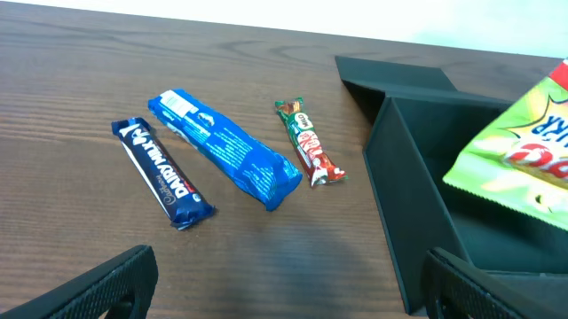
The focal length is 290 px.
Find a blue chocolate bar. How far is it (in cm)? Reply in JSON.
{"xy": [263, 173], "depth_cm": 25.6}
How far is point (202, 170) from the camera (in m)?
0.29
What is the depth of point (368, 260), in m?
0.25
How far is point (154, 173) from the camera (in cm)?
25.2
